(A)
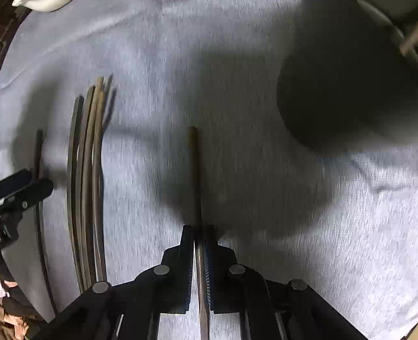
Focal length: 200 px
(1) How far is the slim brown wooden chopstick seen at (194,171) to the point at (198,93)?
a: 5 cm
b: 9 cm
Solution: a
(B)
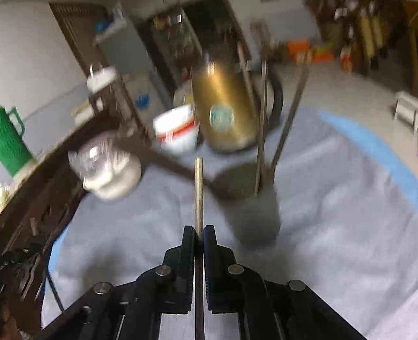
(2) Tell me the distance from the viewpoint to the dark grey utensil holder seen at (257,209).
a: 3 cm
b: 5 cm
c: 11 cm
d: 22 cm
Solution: d
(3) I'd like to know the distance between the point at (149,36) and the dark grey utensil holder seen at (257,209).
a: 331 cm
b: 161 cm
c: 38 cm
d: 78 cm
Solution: a
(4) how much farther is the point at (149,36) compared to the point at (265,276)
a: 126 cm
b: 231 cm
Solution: b
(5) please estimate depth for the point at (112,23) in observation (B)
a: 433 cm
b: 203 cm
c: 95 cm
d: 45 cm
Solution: b
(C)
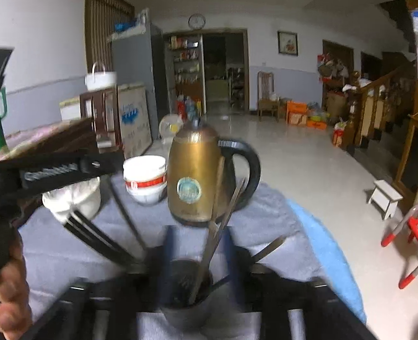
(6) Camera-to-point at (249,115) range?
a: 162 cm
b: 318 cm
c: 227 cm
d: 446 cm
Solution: d
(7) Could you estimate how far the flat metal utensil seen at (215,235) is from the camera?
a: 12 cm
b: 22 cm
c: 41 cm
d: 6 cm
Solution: b
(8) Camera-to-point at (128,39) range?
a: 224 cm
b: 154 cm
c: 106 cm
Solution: a
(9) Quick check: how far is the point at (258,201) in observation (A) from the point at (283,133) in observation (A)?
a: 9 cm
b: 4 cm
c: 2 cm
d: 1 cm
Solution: b
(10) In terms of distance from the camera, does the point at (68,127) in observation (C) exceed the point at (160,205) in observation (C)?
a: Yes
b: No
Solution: a
